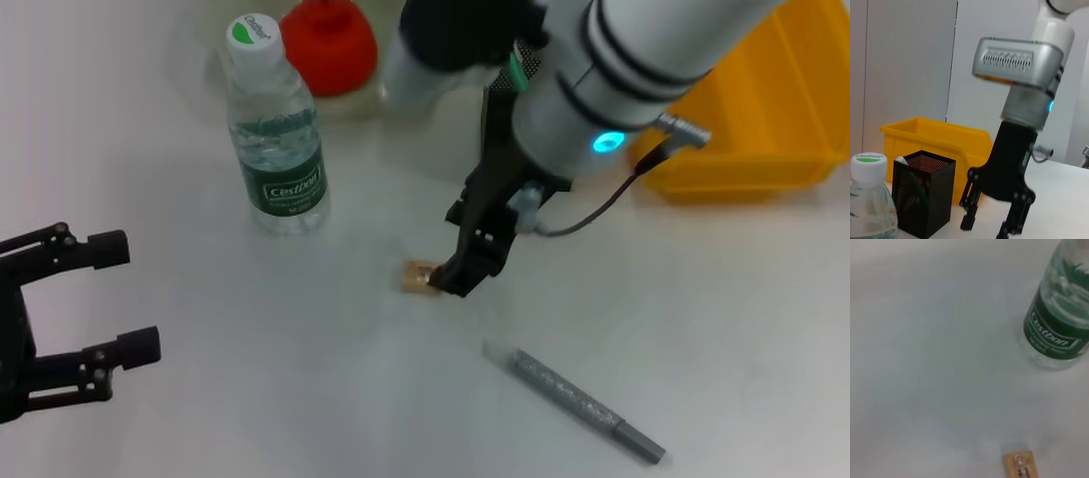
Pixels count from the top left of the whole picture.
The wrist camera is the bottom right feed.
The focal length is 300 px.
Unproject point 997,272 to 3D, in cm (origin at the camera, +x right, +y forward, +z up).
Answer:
(3.0, 31.8, 9.0)

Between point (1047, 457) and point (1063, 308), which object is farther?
point (1047, 457)

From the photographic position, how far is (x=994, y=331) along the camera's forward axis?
290 millimetres

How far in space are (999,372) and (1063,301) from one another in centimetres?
9.9

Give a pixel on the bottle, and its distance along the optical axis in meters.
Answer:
(1069, 314), 0.198 meters

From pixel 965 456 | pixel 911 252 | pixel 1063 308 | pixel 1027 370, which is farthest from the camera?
pixel 911 252

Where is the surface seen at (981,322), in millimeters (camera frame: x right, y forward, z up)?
(11, 293, 35)

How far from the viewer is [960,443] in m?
0.247

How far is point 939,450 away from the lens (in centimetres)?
24.4

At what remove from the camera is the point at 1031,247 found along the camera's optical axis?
0.333m

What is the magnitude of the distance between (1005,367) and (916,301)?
0.109 meters

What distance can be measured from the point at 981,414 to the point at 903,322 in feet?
0.379

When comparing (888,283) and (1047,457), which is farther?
(888,283)

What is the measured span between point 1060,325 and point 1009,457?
10.7 cm

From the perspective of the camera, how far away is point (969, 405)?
0.260 meters

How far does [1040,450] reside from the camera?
24.9cm

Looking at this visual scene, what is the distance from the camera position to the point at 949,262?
0.320 metres

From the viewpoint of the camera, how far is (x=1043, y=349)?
0.245m
